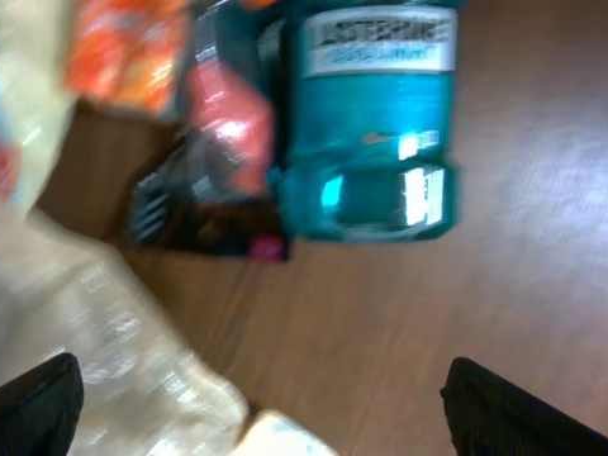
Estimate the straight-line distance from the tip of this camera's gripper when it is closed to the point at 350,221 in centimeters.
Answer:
10.0

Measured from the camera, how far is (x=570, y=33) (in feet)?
0.690

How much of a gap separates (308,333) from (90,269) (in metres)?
0.117

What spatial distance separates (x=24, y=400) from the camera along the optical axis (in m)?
0.068

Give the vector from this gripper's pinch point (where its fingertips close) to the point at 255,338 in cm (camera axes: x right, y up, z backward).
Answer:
(-1.7, -2.5, -12.5)

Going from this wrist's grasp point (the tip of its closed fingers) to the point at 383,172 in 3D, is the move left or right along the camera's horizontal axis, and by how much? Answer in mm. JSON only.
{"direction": "right", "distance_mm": 43}

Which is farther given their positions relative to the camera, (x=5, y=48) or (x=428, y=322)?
(x=428, y=322)

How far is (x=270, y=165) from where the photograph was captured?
0.195m

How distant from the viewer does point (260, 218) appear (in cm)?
20.9

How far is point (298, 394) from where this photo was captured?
22.5 cm

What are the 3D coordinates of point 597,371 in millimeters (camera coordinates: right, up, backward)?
(154, -76, -232)

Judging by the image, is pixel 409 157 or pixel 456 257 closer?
pixel 409 157

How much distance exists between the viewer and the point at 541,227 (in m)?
0.221

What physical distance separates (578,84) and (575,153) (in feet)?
0.110

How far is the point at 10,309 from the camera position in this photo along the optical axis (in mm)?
189

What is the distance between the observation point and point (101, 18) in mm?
168

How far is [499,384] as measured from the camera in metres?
0.081

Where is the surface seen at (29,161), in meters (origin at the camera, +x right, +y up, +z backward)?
(-0.112, 0.027, -0.156)

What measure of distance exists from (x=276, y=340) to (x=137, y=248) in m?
0.089

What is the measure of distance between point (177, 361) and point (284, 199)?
0.345 feet

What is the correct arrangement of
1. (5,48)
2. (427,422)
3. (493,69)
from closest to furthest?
(5,48) → (493,69) → (427,422)

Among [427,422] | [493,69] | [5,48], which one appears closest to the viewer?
[5,48]

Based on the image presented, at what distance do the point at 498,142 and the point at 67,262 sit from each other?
0.730 ft

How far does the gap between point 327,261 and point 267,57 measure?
104mm

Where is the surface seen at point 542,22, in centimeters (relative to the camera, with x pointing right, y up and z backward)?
(11.4, 9.9, -20.9)

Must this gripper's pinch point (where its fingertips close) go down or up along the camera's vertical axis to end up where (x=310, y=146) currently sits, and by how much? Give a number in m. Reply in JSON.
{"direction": "up", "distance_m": 0.070}

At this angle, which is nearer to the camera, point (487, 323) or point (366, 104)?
point (366, 104)
